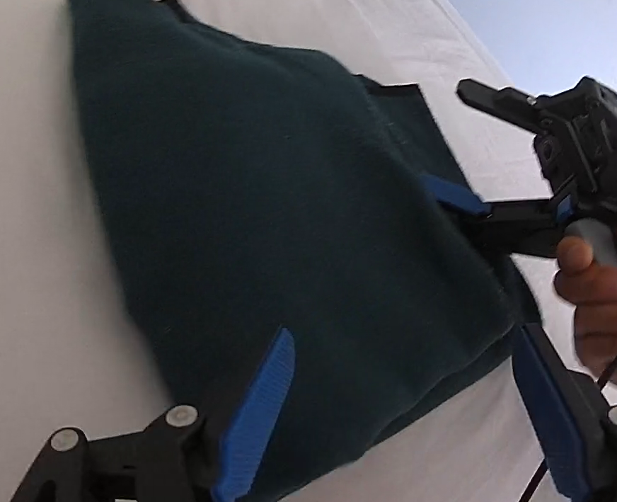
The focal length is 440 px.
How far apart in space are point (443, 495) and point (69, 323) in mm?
217

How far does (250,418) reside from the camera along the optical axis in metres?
0.091

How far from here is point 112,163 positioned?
0.633 feet

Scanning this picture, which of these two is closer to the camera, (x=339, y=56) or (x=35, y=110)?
(x=35, y=110)

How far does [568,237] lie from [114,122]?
272 mm

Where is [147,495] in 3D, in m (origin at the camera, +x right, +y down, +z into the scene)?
(-0.030, 0.042, 0.064)

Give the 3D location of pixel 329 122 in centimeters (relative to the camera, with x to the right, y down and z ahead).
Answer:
(1.1, -7.7, 25.5)

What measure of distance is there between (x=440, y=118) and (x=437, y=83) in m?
0.067

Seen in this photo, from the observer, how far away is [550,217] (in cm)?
26.4

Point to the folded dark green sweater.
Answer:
[275,209]

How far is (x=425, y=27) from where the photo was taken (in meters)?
0.508

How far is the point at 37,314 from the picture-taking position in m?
0.160

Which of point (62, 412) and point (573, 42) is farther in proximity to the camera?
point (573, 42)

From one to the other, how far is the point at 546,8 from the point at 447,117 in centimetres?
118.6

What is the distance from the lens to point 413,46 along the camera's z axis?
45.7cm

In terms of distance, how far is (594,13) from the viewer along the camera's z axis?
40.25 inches

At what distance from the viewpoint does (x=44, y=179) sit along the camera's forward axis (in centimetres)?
18.5
